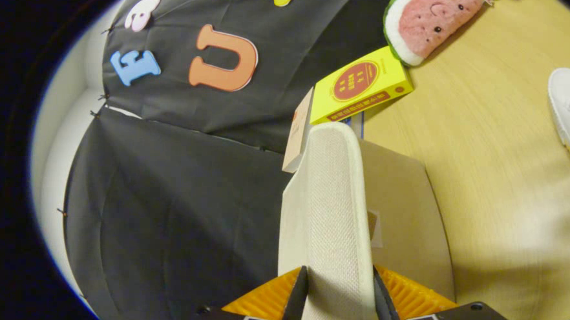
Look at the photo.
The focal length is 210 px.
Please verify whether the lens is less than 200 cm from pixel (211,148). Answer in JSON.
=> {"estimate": true}
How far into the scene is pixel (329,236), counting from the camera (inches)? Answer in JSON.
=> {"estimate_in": 5.0}
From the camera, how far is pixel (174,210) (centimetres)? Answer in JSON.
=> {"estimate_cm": 87.9}
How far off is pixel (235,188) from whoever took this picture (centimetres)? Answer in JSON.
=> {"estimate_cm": 99.1}
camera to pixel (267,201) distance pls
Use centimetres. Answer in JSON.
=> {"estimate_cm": 100.7}
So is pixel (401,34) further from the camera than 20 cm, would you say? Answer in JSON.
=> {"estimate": true}
